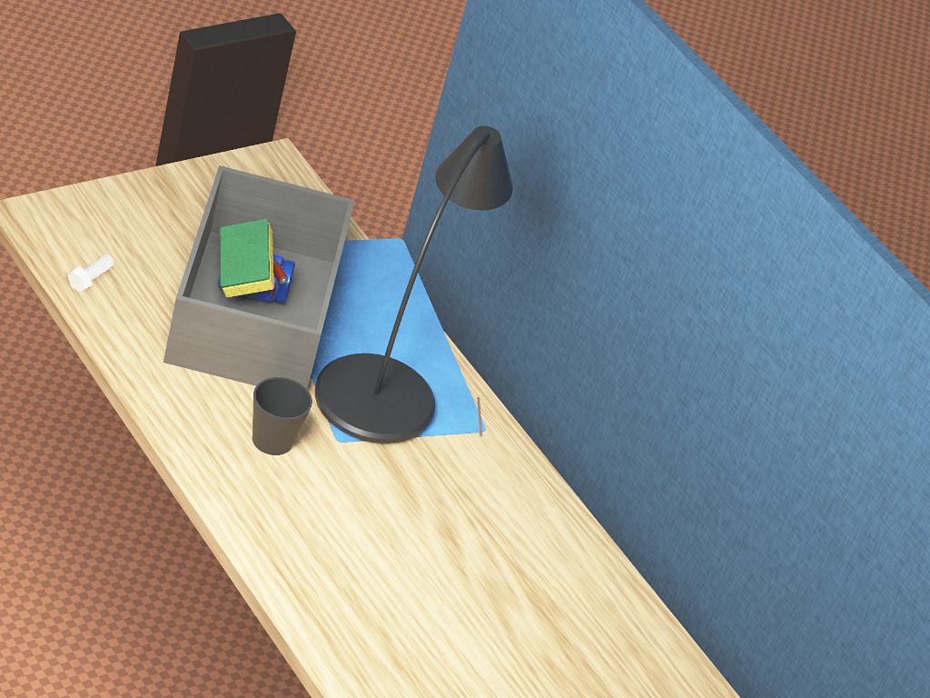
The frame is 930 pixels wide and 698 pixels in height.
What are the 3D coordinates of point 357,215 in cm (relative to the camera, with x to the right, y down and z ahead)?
(-21.8, -26.9, 511.1)

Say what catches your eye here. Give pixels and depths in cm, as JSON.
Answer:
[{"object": "cup", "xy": [279, 413], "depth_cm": 340.6}, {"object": "battery", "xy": [279, 272], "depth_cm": 352.5}]

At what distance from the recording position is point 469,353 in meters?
4.152

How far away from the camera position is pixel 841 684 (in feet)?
11.621

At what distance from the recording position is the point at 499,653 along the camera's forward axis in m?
3.214

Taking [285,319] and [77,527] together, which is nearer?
[285,319]

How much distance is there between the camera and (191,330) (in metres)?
3.419

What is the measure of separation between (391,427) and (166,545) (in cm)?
101.7

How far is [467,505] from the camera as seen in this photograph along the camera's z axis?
3.393m

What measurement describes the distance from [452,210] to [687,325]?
0.595 metres

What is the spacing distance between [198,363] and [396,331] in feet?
0.911

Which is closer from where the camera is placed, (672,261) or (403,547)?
(403,547)

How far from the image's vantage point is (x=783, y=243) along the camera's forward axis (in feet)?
11.239

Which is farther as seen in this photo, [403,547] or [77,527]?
[77,527]

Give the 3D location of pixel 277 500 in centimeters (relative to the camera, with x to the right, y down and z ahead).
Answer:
(-24.6, 19.9, 332.2)

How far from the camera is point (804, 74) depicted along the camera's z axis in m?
5.851

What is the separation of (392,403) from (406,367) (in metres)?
0.078

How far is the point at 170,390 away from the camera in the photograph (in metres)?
3.428
